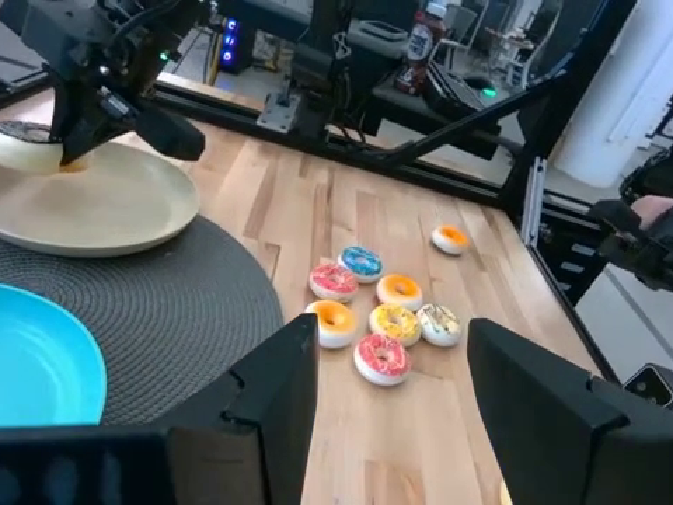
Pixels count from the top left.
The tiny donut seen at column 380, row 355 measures 4.6 cm across.
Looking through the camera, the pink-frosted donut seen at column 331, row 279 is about 43.3 cm away.
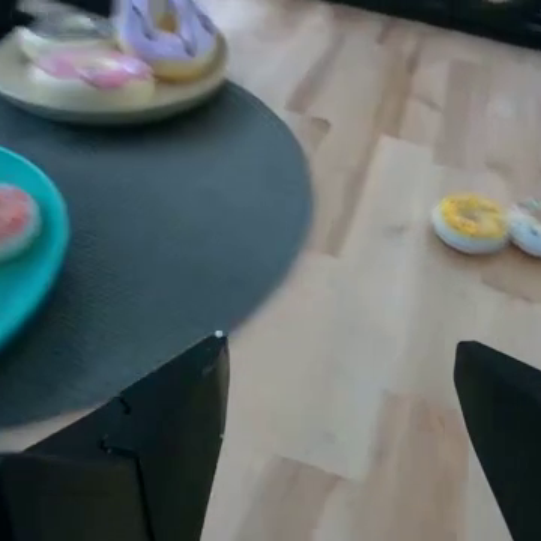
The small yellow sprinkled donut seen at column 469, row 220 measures 4.6 cm across.
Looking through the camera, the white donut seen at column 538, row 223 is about 31.5 cm away.
